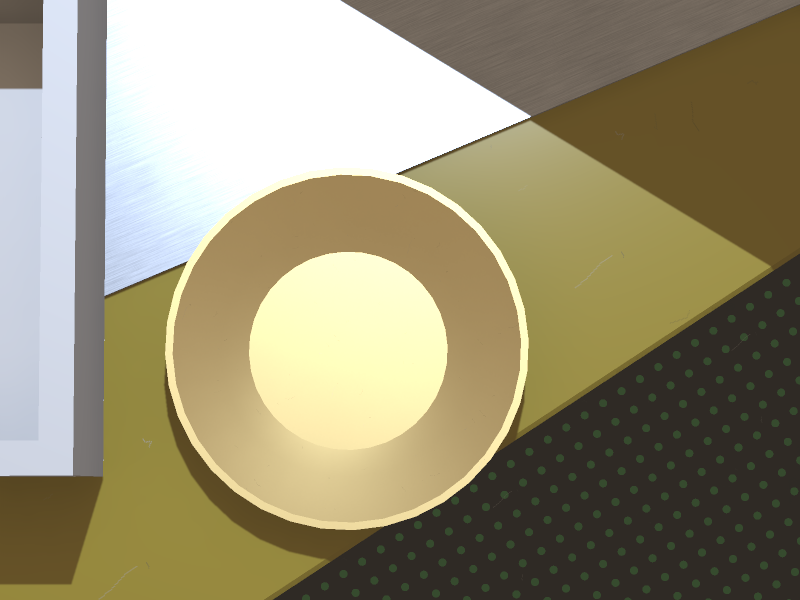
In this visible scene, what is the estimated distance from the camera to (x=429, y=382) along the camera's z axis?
0.842m

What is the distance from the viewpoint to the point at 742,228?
0.851 m

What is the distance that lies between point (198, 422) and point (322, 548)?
7.3cm

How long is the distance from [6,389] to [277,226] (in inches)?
5.07

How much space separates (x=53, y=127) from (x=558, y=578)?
0.877 m

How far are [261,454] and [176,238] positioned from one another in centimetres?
9.6

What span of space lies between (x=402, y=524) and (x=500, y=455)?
0.092 metres

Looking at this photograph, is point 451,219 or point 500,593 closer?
point 451,219

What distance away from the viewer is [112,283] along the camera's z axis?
0.847m

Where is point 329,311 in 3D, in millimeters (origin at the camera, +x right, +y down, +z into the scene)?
(-29, 5, 845)

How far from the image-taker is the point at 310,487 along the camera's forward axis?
0.828 meters

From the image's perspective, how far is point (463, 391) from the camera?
83.6 centimetres

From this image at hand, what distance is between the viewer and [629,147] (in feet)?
2.802

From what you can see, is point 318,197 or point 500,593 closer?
point 318,197

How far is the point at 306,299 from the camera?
84.5 cm

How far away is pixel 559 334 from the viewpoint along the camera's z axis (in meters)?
0.847

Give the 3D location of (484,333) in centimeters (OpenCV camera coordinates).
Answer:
(3.4, 1.4, 83.4)

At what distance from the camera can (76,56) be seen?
2.559 feet

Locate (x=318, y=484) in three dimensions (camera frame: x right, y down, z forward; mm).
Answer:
(-33, 74, 829)

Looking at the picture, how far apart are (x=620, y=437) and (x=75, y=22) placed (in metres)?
0.876
